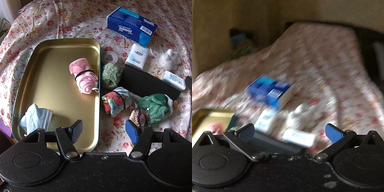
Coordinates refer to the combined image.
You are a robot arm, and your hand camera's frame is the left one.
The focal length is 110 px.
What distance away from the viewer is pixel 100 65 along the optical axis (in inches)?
10.11

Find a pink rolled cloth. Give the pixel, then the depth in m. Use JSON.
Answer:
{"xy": [83, 77], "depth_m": 0.233}

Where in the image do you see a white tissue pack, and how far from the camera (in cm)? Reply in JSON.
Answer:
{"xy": [137, 57], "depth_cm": 28.5}

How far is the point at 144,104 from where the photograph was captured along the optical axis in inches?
9.37

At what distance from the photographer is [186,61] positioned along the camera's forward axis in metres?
0.30

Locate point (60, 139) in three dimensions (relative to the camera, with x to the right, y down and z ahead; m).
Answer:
(-0.028, 0.034, 0.077)

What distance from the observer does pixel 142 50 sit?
28.7 centimetres

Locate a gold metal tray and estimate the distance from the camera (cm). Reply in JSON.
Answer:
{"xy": [56, 49], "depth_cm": 31.2}

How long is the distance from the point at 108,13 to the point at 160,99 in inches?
15.82

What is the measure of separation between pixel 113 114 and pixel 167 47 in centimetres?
33.7

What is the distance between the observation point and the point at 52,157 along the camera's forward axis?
5.5 cm

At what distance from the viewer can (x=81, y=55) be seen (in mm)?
304

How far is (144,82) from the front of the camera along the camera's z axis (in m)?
0.25

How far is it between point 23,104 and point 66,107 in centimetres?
12.1

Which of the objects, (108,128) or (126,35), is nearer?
(108,128)

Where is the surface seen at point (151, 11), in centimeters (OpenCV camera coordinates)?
(29.0, -46.3, 41.0)

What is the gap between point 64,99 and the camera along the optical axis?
260mm

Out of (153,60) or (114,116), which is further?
(153,60)

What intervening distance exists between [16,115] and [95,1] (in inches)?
19.81

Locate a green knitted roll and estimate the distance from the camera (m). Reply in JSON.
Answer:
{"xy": [111, 75], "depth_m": 0.245}

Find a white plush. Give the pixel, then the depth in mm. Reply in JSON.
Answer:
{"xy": [169, 60], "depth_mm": 257}

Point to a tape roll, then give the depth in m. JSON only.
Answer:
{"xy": [111, 57], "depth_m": 0.291}

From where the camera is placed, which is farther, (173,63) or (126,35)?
(126,35)
